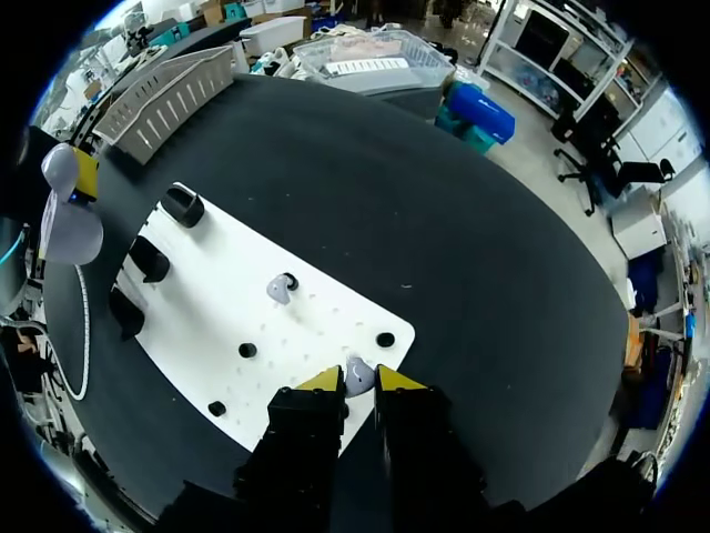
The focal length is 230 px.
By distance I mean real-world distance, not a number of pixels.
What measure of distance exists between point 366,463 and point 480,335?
0.14 metres

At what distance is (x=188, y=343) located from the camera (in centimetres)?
15.4

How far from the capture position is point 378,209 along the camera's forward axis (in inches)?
7.93

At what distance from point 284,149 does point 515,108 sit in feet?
8.64

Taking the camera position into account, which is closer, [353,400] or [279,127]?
[353,400]

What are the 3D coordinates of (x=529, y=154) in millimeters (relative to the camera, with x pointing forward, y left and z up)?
(1300, -1346, 984)

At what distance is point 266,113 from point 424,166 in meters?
0.21

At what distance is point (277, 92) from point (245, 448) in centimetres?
43.0

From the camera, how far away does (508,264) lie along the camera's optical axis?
0.20m

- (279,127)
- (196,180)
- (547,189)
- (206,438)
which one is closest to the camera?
(206,438)

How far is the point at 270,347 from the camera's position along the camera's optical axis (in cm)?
15.9

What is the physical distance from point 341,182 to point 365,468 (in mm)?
254

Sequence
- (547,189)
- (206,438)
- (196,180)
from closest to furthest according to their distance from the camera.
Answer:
(206,438)
(196,180)
(547,189)

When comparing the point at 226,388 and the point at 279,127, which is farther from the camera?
the point at 279,127

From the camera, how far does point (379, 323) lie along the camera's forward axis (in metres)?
0.17

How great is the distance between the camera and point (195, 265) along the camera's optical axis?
6.70 inches

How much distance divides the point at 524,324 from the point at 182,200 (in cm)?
33.8

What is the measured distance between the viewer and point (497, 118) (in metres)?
0.75

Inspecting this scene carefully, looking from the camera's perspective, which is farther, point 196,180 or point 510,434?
point 196,180

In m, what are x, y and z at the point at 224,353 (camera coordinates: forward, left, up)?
(0.155, 0.106, -0.059)

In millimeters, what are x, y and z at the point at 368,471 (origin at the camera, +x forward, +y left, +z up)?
(145, -7, -159)

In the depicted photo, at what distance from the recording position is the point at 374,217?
0.653ft

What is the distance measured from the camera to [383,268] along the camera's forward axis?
0.617 feet
